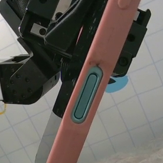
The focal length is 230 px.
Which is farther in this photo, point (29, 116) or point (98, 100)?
point (29, 116)

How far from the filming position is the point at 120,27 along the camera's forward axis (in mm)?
86

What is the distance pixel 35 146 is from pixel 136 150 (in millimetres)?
326

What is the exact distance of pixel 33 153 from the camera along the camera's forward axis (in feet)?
2.536

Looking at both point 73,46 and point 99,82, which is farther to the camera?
point 73,46

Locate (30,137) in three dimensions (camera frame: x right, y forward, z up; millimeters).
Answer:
(-174, 765, -191)

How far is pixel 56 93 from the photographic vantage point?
74.5 cm

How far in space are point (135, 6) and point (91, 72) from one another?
27 millimetres

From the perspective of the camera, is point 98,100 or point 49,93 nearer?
point 98,100

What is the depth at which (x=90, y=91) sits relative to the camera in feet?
0.280

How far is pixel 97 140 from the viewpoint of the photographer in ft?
2.574

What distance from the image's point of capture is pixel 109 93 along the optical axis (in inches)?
30.01

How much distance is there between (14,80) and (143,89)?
1.825 feet

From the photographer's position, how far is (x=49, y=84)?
29.8 cm

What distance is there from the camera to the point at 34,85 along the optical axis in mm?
283

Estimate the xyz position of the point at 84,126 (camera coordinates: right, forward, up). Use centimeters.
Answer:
(0.1, 8.5, -1.6)

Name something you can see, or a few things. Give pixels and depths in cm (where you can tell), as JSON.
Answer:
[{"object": "case", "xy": [80, 114], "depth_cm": 8.5}, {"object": "phone", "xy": [51, 139]}]

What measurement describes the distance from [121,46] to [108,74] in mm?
11
